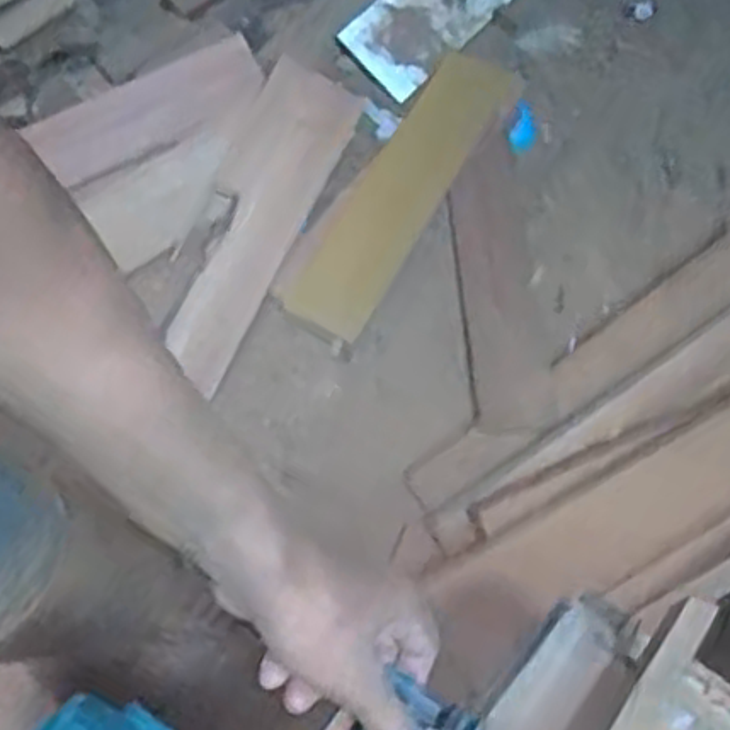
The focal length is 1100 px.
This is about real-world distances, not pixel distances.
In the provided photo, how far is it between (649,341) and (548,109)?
369mm

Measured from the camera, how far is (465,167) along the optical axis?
4.885ft

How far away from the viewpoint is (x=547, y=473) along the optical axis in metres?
1.27

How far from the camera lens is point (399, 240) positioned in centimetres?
148.6

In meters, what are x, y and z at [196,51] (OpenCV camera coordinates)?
(-0.235, -0.437, 1.519)

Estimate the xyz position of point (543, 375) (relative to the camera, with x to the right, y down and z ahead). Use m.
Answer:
(0.222, 0.013, 1.367)

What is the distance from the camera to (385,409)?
4.616 feet

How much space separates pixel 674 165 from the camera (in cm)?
155.3

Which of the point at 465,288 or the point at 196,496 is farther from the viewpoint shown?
the point at 465,288

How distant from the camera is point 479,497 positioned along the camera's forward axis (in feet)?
4.25

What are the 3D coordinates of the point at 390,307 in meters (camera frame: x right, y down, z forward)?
(0.034, -0.077, 1.460)

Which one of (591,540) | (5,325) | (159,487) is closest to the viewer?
(5,325)

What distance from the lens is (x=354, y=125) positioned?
1489 mm

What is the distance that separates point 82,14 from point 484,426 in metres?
0.73

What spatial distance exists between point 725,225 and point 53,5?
91.3 cm

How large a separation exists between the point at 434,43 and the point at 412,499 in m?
0.65

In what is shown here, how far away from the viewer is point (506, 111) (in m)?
1.50

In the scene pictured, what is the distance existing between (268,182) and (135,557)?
1.767 feet

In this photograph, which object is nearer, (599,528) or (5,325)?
(5,325)

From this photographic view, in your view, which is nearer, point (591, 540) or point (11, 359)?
point (11, 359)

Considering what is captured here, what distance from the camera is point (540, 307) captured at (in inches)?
55.30

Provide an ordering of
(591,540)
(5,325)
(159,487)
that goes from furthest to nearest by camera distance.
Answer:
1. (591,540)
2. (159,487)
3. (5,325)

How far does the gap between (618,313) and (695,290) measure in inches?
4.25
